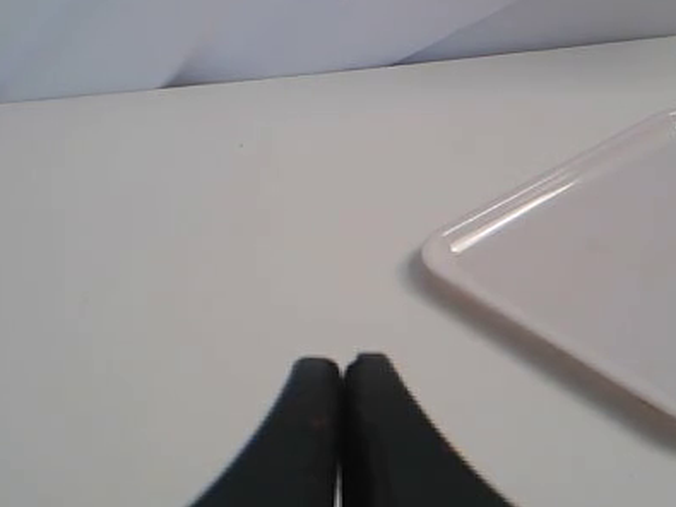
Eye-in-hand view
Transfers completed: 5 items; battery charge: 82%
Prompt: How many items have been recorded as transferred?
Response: The record shows that 5 items have been transferred.

Prompt: Which one is deeper in the image, the surface at (x=230, y=261) or the surface at (x=40, y=393)?
Response: The surface at (x=230, y=261).

Prompt: I want the depth gap: how far behind the tray seen at (x=596, y=283) is the surface at (x=26, y=60)? (Unit: inches)
Response: About 9.9 in.

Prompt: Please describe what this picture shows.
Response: The picture shows a plain, pale tabletop with part of a shallow, light-coloured tray at the right and two dark gripper fingers at the bottom.

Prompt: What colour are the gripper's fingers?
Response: The gripper's fingers are black.

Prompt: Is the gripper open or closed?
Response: Closed, or very nearly so.

Prompt: Compared with the surface at (x=216, y=374), is the surface at (x=420, y=230) farther from the camera? Return a boolean.
Response: True

